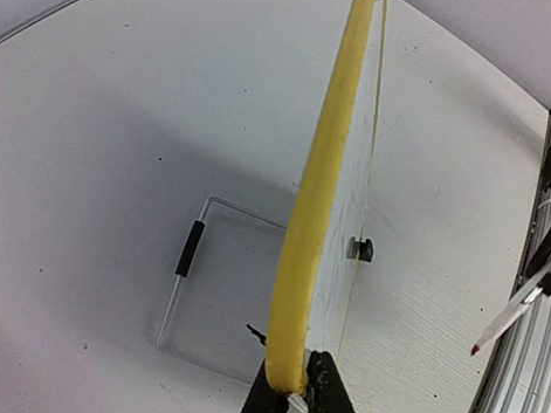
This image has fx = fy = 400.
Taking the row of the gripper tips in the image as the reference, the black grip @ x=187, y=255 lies above it.
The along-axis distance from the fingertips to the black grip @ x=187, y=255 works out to 21.3 centimetres.
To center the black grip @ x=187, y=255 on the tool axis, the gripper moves 10.4 centimetres to the left and 13.6 centimetres down.
